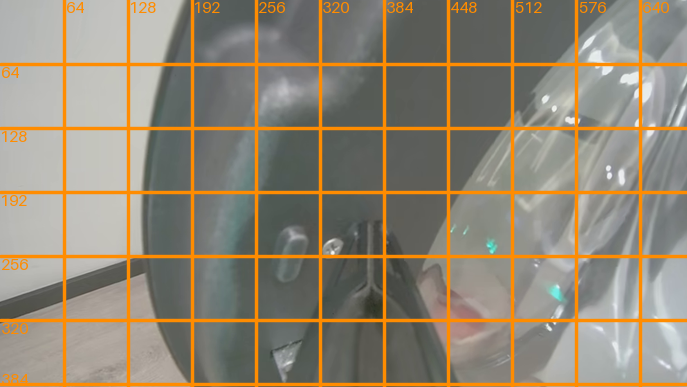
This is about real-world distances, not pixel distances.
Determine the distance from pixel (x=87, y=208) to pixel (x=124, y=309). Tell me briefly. Pixel (x=87, y=208) and pixel (x=124, y=309) are 22.1 cm apart.
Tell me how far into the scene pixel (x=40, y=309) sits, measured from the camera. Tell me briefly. Pixel (x=40, y=309) sits 74.4 cm from the camera.
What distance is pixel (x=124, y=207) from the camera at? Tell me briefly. Pixel (x=124, y=207) appears at a camera distance of 77.5 cm.
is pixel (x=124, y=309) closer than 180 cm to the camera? Yep.
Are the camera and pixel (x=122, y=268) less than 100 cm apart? Yep.
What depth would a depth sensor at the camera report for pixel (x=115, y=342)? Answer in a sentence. From the viewpoint of this photo, pixel (x=115, y=342) is 68.3 cm away.
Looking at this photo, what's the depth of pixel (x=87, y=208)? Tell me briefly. The range from the camera to pixel (x=87, y=208) is 72.8 cm.
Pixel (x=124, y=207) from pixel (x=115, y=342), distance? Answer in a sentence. The vector from pixel (x=124, y=207) to pixel (x=115, y=342) has a length of 27.2 cm.
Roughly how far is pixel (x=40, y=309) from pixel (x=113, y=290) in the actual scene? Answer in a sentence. The direct distance between pixel (x=40, y=309) and pixel (x=113, y=290) works out to 13.4 cm.
